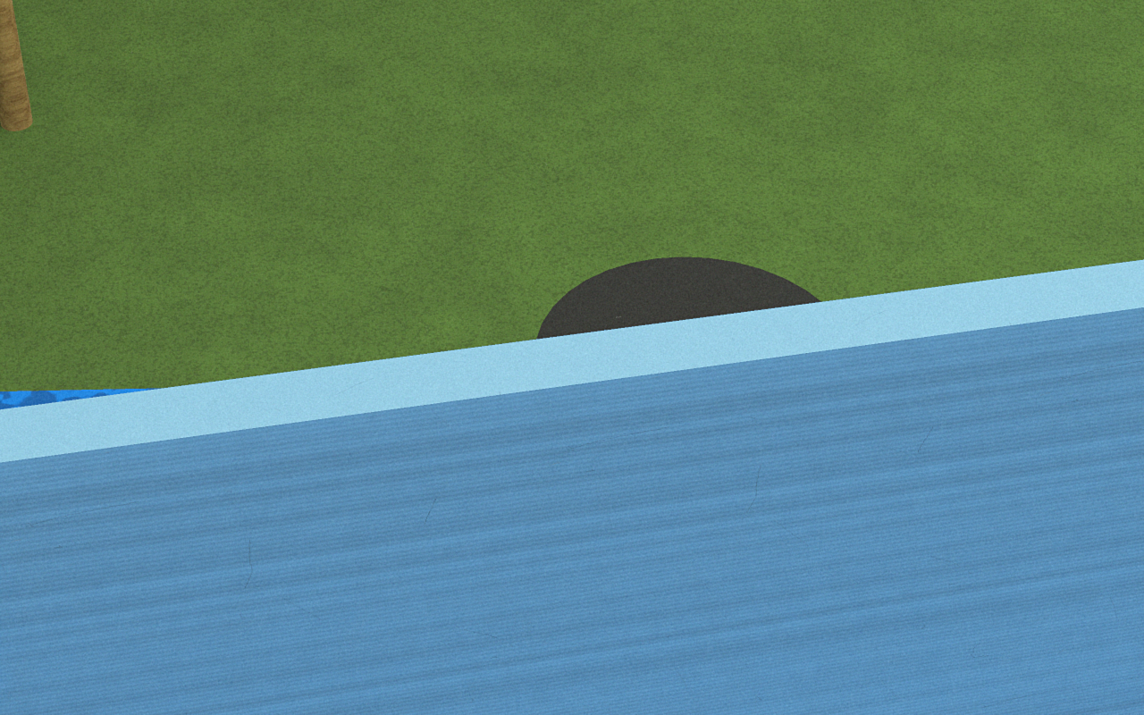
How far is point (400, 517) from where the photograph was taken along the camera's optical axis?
0.725 feet

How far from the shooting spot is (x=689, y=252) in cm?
175.7

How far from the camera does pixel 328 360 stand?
1.64 m

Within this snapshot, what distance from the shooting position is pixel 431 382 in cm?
21.4

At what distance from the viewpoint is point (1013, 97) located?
194.8cm

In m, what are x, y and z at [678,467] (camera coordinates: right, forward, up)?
(0.012, 0.226, -0.012)

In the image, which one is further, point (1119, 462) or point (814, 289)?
point (814, 289)

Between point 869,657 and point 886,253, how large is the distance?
1.53 meters

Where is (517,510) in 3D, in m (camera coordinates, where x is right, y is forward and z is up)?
(-0.006, 0.224, -0.016)

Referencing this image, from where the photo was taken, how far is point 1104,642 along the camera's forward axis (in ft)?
0.86

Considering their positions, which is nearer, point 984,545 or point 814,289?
point 984,545

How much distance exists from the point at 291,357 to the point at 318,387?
1.44 meters

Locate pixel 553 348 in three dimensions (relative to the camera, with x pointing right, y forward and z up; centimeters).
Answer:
(-0.2, 21.9, 0.1)

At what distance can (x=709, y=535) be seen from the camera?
0.23m

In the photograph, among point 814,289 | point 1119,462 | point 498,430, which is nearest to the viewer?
point 498,430

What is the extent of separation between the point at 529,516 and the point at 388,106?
5.613ft

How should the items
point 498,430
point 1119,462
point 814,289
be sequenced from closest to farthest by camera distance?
point 498,430 → point 1119,462 → point 814,289

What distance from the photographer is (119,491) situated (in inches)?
8.25

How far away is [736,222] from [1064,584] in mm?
1545

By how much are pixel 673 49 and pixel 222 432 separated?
1.82 m

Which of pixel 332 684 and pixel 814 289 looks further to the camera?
pixel 814 289

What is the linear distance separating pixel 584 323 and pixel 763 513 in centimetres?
7.4

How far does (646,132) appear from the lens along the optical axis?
1890 millimetres
